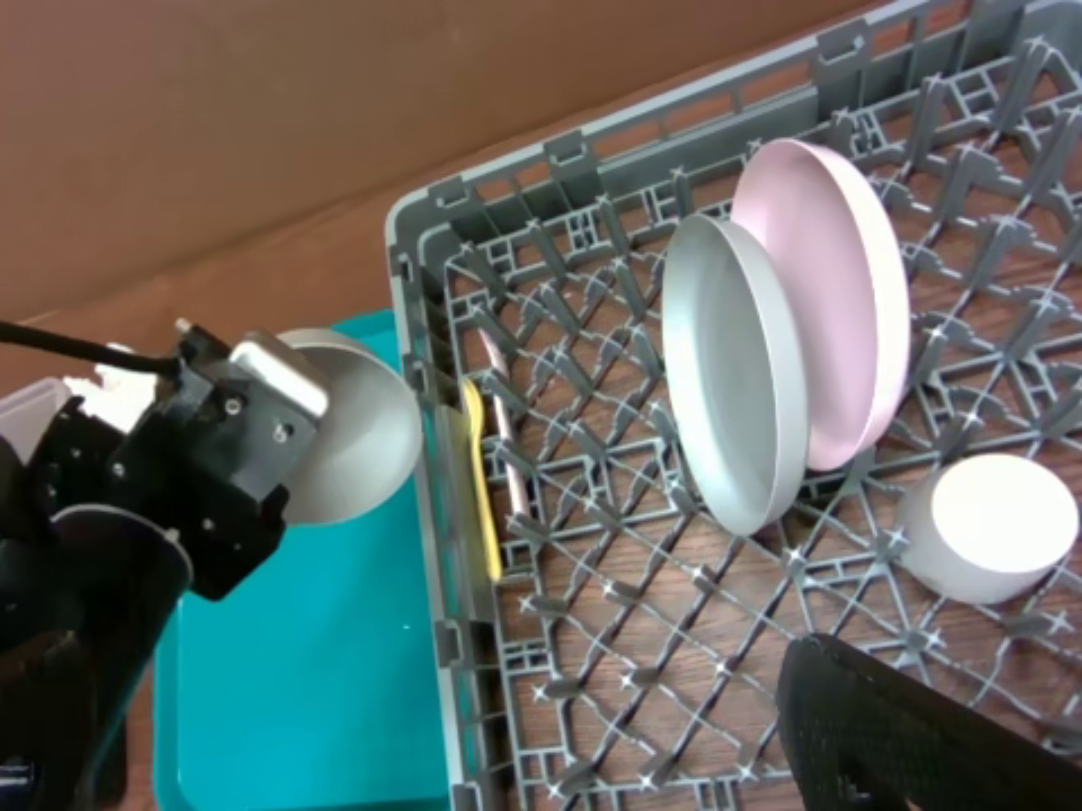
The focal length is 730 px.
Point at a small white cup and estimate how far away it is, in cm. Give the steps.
Pixel: (995, 523)
Endpoints: (927, 584), (1045, 466)
Span in the image = √((1045 − 927)² + (584 − 466)²) = 167 px
True span ≈ 8.7 cm
Distance from the camera = focal length × true span ÷ span in the image = 730 × 8.7 ÷ 167 = 38.0 cm
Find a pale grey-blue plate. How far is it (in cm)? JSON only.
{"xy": [735, 372], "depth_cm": 43.5}
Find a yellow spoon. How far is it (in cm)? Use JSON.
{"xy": [481, 478], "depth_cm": 55.3}
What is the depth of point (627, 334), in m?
0.562
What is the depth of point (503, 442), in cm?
54.1
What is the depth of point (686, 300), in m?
0.476
